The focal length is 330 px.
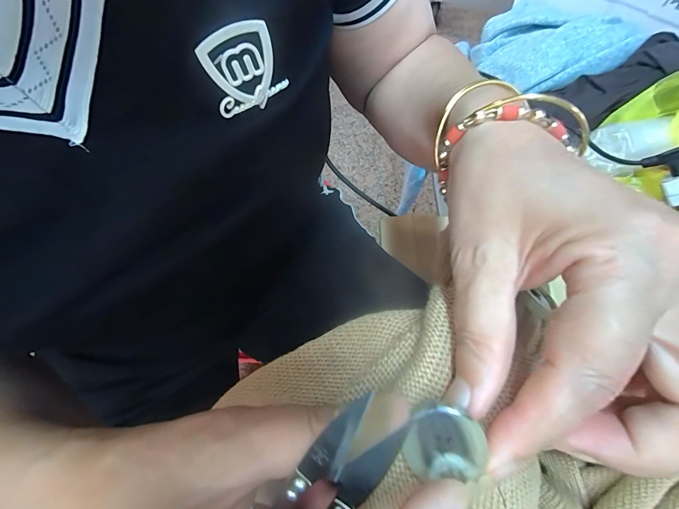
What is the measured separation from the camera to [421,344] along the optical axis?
12.7 cm

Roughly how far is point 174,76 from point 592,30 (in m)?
0.689

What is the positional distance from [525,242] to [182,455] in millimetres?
128

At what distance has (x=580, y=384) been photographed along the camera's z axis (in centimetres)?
9.0

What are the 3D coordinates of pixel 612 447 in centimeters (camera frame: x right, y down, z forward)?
(8.0, 5.7, 9.8)

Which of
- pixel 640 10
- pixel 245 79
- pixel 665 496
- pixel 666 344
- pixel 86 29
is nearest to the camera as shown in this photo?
pixel 666 344

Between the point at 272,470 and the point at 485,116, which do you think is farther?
the point at 485,116

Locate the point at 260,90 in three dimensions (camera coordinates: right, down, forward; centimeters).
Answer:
(-3.9, -8.2, 16.7)

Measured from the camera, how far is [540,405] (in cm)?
9.6

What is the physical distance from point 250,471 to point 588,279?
11.3 cm

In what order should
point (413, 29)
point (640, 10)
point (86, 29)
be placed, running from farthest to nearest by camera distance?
point (640, 10)
point (413, 29)
point (86, 29)

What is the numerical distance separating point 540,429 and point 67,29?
199 mm

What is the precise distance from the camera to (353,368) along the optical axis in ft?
0.490

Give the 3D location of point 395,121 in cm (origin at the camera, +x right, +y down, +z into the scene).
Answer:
(4.3, -10.4, 26.0)

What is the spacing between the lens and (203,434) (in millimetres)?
107

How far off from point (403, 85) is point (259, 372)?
0.222 metres

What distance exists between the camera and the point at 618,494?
0.615 ft

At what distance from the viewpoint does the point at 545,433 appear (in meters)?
0.095

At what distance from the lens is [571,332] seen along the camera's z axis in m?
0.093

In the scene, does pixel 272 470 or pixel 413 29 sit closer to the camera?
pixel 272 470

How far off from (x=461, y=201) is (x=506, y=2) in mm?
2471

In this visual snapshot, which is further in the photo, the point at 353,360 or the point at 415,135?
the point at 415,135

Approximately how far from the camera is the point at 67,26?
0.378ft
